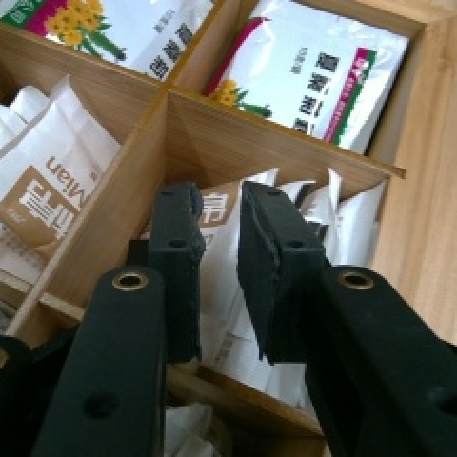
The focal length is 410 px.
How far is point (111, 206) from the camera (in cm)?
11.3
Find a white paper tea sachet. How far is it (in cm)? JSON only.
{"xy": [35, 183], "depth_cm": 12.0}
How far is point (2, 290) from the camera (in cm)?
9.6
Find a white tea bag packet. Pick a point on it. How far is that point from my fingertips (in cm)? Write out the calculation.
Where the fingertips would meet: at (225, 236), depth ≈ 11.2 cm
White tea bag packet: at (313, 61), depth ≈ 14.6 cm
Ahead = object depth - fingertip depth = 14.6 - 11.2 = 3.4 cm
Right of the fingertips ≈ 3.4 cm
Down from the fingertips ≈ -6.1 cm
Straight-line distance = √(ahead² + right² + down²) = √(3.4² + 3.4² + (-6.1)²) = 7.8 cm
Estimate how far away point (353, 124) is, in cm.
14.3
